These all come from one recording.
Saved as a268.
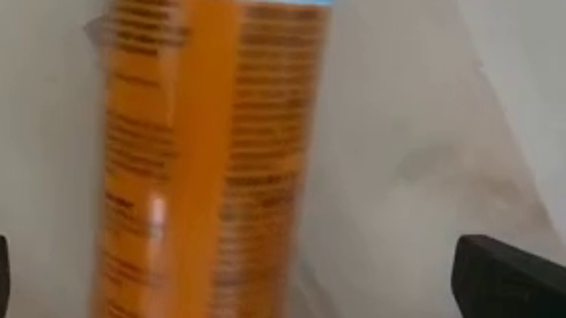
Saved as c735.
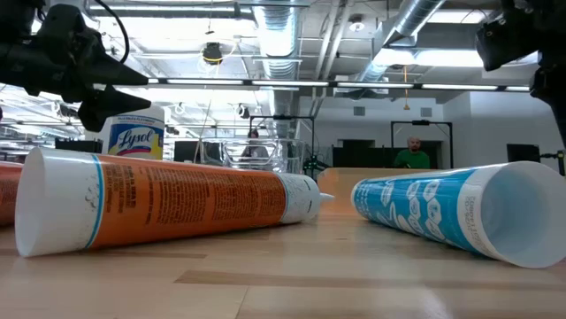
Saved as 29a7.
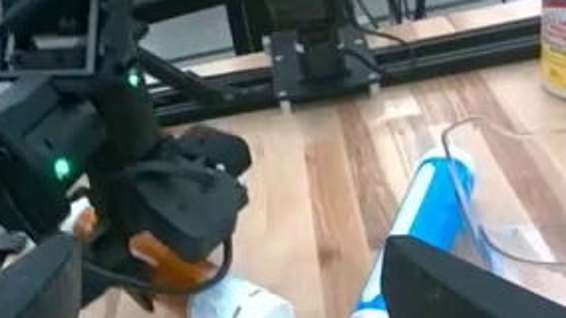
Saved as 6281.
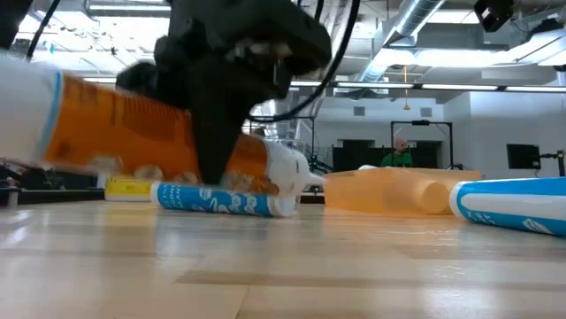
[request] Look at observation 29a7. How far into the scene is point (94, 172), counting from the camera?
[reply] Close to 40.9 cm.
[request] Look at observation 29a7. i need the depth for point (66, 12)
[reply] It's roughly 34.2 cm from the lens.
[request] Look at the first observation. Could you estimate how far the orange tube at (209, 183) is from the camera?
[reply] Looks like 13.2 cm.
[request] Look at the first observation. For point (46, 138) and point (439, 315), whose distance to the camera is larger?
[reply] Point (439, 315) lies farther out.
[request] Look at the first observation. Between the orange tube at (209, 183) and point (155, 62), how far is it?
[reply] Estimated: 2.7 cm.
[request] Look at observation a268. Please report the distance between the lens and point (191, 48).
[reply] The camera is 12.4 cm from point (191, 48).
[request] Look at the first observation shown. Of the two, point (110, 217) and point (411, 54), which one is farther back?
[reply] Point (411, 54) sits farther back.
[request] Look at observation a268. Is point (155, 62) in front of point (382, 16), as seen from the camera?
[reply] yes
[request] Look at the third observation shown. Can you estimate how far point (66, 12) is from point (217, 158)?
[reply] roughly 17.2 cm
